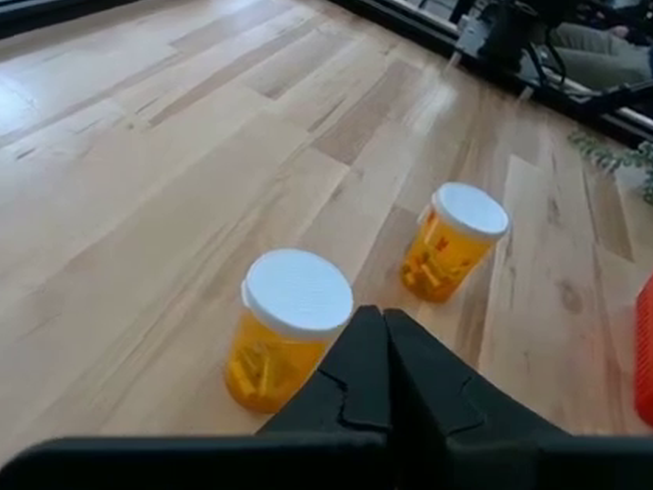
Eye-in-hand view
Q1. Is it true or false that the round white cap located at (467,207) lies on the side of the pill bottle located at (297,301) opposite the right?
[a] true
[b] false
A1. [b]

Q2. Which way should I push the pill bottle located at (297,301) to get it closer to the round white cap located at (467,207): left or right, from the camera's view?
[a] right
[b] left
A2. [a]

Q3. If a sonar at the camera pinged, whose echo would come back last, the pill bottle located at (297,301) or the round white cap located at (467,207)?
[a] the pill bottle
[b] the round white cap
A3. [b]

